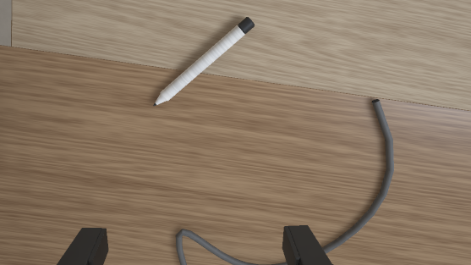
I want to touch the pen at pixel 205,60. How should I move, in my own frame in inches? Round it. Don't use digits.
Answer:
right zero inches, up two inches and forward six inches
how much do we translate the arm in the plane perpendicular to the gripper's axis to target the spot at 319,20
Answer in inches. Round it. Don't use digits.
Answer:
right four inches and up three inches
Where does the spot at 399,170 sit laterally compared with the fingertips in inches? Round it. Don't use digits.
Answer:
right seven inches
How far ahead, along the approach direction, is the spot at 319,20 from the gripper fingers in inches? Round it. Don't use digits.
Answer:
six inches
